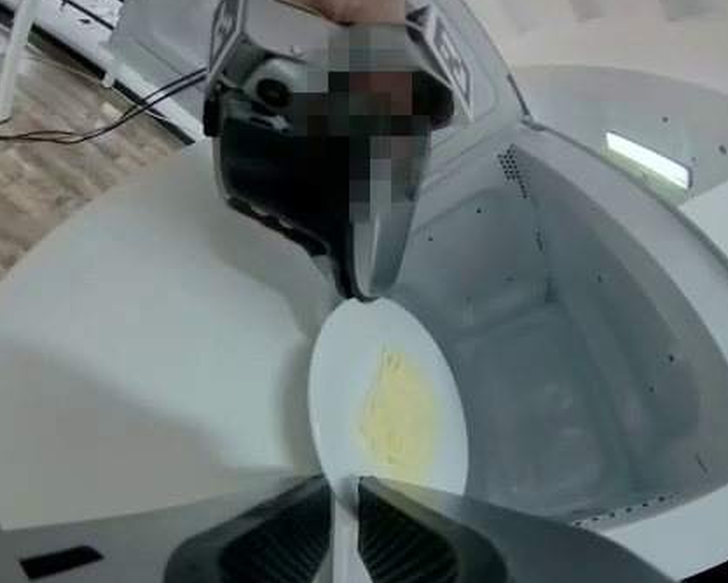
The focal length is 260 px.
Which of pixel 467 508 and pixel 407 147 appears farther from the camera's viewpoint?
pixel 407 147

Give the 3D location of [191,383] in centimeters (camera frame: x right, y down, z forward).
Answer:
(-9.6, 4.7, 12.4)

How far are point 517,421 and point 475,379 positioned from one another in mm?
90

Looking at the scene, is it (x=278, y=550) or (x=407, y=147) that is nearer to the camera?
(x=278, y=550)

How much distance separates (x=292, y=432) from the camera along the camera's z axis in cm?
15.8

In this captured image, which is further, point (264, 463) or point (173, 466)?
point (264, 463)

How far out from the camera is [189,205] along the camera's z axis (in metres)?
0.191

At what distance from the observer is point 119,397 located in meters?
0.090

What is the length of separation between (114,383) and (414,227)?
301 mm

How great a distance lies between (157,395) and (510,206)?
1.144ft

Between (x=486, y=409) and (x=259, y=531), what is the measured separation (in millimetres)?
365

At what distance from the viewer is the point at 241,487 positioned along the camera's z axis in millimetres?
110

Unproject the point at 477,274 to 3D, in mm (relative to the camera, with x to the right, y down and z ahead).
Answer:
(156, -26, 359)

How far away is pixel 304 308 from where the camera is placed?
0.241m

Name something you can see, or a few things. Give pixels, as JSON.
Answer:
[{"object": "plate", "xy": [391, 404]}]

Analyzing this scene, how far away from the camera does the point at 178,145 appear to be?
1226mm

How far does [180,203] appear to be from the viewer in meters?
0.184

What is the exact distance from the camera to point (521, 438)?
0.283 m
